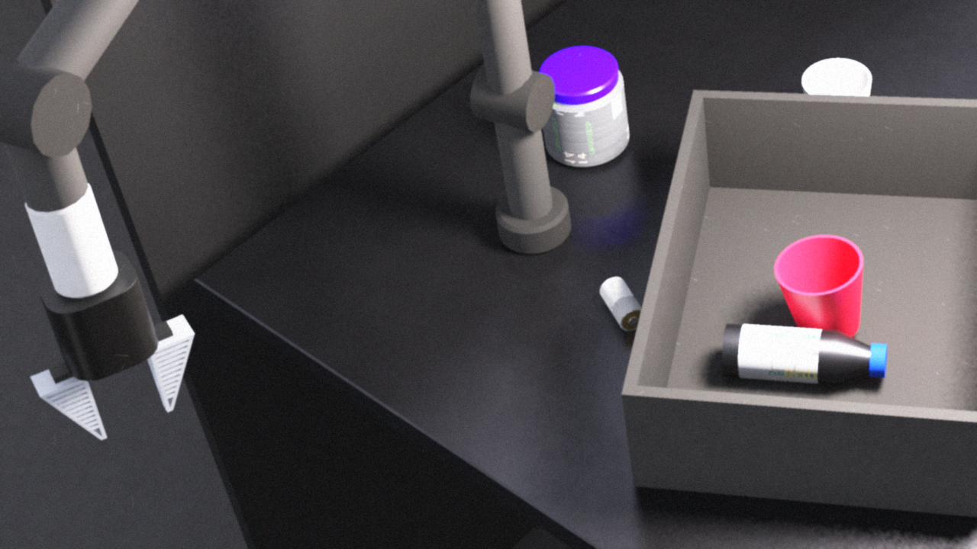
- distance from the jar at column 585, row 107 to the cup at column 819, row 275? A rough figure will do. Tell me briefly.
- I'd say 1ft.
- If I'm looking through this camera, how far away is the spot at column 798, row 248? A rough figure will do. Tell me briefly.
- 5ft.
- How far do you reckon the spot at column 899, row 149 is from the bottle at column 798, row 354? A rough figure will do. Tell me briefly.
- ~1ft
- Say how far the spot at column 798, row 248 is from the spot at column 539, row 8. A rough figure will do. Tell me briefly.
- 2ft or so.
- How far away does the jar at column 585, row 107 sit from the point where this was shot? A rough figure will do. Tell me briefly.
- Roughly 6ft.
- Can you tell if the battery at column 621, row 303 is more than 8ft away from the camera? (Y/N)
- N
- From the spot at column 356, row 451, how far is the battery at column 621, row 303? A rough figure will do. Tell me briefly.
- My estimate is 2ft.
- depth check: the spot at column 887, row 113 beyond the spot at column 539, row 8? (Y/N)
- N
